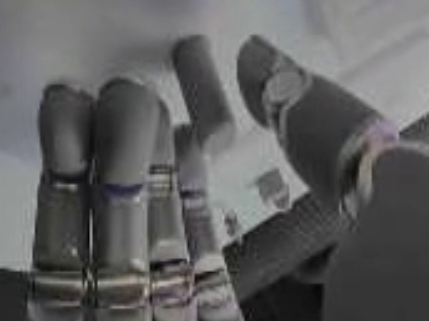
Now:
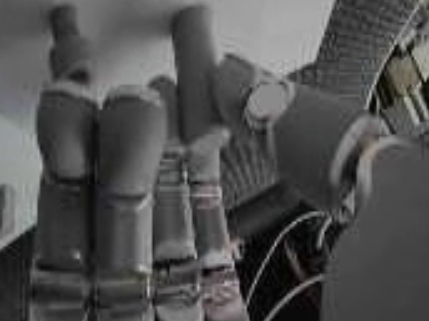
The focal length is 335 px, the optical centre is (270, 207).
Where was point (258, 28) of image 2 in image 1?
[413, 94]
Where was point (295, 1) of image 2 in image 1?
out of view
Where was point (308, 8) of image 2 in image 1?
out of view
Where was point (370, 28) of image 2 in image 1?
out of view
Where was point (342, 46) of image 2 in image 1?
out of view
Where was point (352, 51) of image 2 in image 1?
out of view
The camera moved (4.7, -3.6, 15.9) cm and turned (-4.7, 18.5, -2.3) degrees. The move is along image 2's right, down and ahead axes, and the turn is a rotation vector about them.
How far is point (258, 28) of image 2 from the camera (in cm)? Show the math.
Match in image 1: (413, 94)
Lens distortion: too large to triangulate
Estimated depth ≈ 16.5 cm
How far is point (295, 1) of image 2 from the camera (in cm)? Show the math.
Match in image 1: out of view, so can't triangulate
Estimated depth ≈ 16.1 cm
